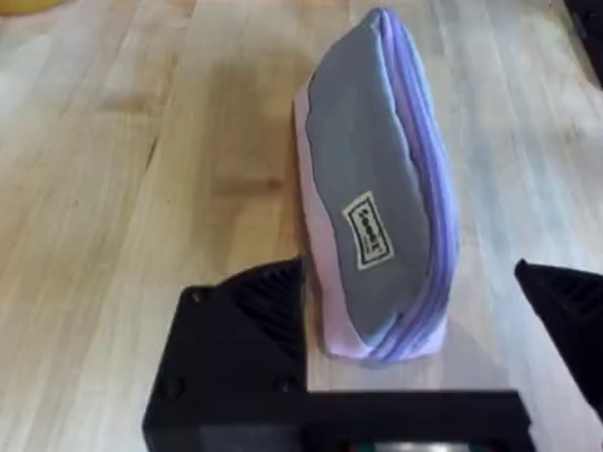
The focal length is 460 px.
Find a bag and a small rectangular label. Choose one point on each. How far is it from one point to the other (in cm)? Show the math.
Bag: at (380, 206), depth ≈ 22.0 cm
Small rectangular label: at (373, 244), depth ≈ 22.1 cm
Gap in the image plane ≈ 1.8 cm
Depth gap = 22.1 - 22.0 = 0.1 cm
Total distance = sqrt(gap in the image plane^2 + depth gap^2) = sqrt(1.8^2 + 0.1^2) = 1.8 cm
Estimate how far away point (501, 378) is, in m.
0.265
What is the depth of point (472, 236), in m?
0.309
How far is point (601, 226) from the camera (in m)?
0.330
